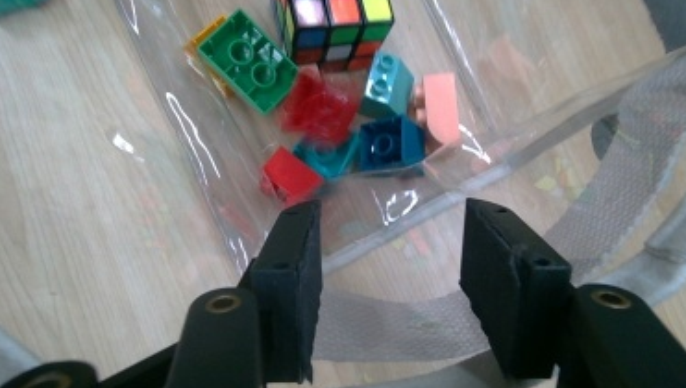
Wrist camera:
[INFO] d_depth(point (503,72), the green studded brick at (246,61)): 79 millimetres
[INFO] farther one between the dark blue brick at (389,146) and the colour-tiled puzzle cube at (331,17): The dark blue brick
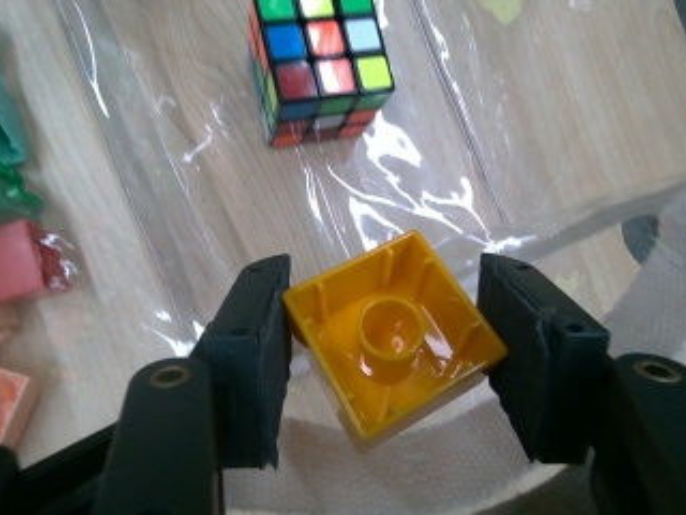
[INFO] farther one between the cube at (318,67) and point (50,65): Point (50,65)
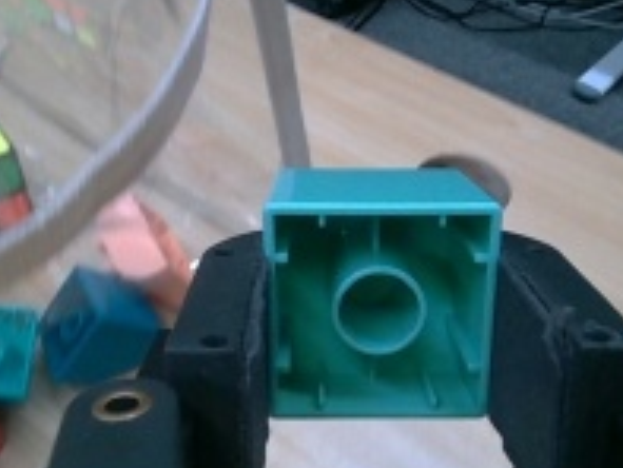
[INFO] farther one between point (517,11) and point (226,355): Point (517,11)
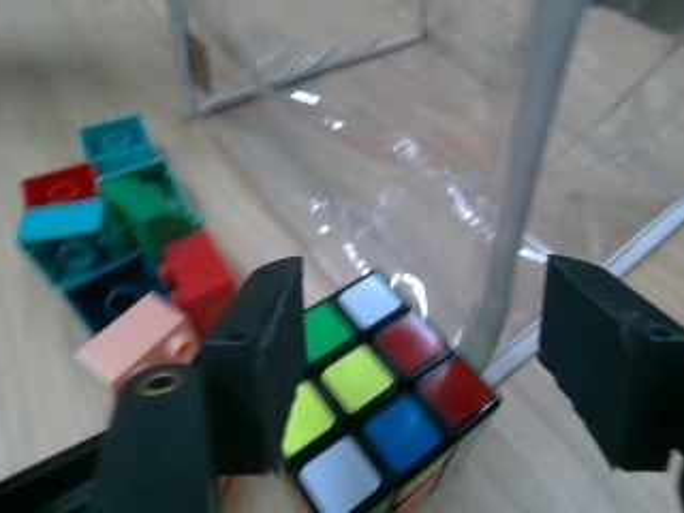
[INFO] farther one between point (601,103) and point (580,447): Point (601,103)
